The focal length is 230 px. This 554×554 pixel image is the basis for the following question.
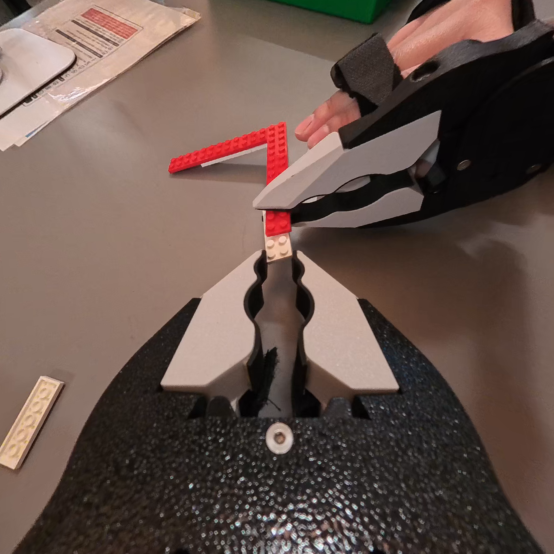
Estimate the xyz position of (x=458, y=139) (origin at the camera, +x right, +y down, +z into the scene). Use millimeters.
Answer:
(86, -65, 109)

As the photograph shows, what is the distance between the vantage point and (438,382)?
0.213 feet

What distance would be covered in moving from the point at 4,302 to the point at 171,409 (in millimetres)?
224

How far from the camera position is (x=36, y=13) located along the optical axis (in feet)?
1.15

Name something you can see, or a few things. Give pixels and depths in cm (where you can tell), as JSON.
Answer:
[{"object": "clear plastic bag", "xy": [99, 56]}, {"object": "green container", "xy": [336, 9], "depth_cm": 28.5}, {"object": "red V-shaped plate assembly", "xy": [258, 144], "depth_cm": 19.0}, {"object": "white plate", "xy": [279, 247], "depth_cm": 14.1}, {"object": "grey tabletop", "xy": [105, 239], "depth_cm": 19.6}, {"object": "loose cream plate", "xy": [30, 422], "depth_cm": 14.6}]

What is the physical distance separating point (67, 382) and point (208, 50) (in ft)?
1.24

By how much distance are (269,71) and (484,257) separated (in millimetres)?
286

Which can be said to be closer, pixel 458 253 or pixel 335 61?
pixel 458 253

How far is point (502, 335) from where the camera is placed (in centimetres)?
14.9

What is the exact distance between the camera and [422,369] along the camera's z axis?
0.07 meters

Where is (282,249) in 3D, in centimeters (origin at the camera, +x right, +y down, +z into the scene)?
(0.3, -1.6, 13.8)

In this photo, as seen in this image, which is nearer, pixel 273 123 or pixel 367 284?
pixel 367 284

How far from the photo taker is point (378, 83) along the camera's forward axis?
4.22 inches

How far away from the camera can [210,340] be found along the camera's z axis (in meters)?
0.08

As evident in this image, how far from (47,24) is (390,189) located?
542 mm

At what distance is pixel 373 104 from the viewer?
0.354 ft

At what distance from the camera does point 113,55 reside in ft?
0.96

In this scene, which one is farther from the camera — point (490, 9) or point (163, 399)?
point (490, 9)
